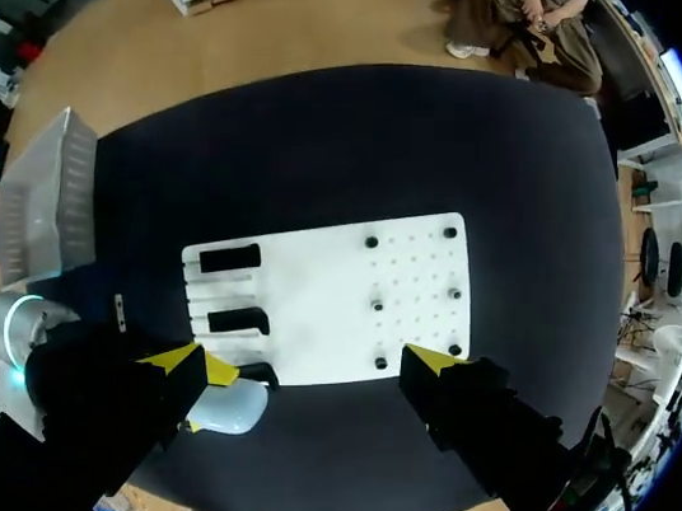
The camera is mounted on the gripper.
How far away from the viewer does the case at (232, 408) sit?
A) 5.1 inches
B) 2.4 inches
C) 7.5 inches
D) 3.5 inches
A) 5.1 inches
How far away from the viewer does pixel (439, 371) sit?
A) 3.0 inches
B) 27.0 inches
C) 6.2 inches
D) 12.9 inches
A) 3.0 inches
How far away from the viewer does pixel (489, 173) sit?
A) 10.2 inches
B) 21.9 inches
A) 10.2 inches
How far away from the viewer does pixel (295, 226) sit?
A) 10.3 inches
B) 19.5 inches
A) 10.3 inches
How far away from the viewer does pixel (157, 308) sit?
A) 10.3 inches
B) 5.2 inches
A) 10.3 inches
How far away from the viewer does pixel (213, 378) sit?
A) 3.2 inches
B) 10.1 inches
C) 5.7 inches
C) 5.7 inches
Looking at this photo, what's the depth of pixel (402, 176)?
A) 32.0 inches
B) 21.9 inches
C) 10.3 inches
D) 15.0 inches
C) 10.3 inches
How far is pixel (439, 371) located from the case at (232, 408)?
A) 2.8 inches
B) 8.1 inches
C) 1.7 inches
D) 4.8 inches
D) 4.8 inches
